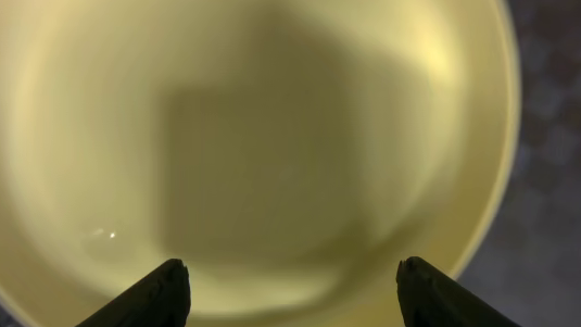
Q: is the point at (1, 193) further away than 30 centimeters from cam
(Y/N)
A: N
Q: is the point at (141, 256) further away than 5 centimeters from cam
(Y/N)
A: Y
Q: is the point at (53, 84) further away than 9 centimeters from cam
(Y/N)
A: Y
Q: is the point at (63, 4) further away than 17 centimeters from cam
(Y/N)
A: N
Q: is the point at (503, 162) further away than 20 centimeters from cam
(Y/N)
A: N
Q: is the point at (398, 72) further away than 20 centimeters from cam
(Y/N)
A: N
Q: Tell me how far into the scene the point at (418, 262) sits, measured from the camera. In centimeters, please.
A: 8.8 centimeters
